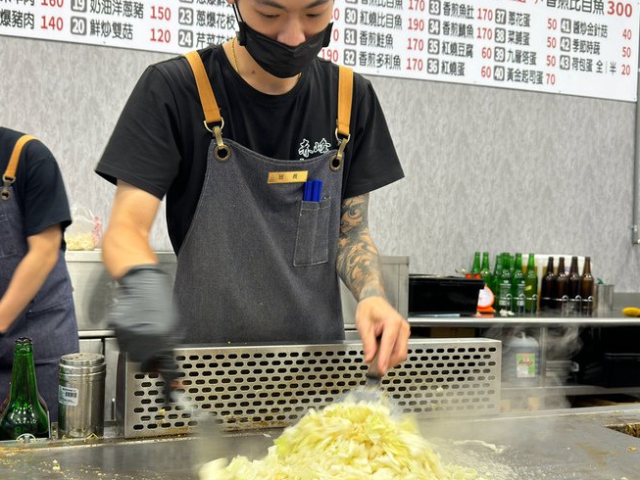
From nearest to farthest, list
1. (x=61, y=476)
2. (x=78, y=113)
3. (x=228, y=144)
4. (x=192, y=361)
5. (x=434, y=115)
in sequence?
(x=61, y=476)
(x=192, y=361)
(x=228, y=144)
(x=78, y=113)
(x=434, y=115)

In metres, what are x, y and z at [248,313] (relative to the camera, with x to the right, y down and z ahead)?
(-0.19, 0.19, 1.91)

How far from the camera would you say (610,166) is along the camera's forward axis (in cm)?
521

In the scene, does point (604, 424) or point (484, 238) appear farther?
point (484, 238)

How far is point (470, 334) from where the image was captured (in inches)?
165

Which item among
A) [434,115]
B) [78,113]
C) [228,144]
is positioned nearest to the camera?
[228,144]

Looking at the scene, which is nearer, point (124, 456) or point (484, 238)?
point (124, 456)

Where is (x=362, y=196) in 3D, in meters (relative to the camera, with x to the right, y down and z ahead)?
(0.12, -0.12, 2.13)

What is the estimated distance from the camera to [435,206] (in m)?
4.75

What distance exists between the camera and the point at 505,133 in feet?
16.1

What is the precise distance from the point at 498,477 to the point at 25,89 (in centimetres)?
337

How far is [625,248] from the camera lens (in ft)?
17.2

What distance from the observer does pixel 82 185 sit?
4.01 m

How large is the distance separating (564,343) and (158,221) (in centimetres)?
242

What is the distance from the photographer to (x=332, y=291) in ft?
6.83

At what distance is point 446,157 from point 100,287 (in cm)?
240

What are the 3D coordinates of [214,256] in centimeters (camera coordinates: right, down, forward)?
(-28, 4, 189)

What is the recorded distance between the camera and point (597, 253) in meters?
5.16

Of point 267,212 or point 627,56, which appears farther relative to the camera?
point 627,56

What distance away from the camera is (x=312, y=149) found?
1983mm

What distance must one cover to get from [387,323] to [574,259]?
11.3ft

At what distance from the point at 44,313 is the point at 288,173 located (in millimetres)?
1351

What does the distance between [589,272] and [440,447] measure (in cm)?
348
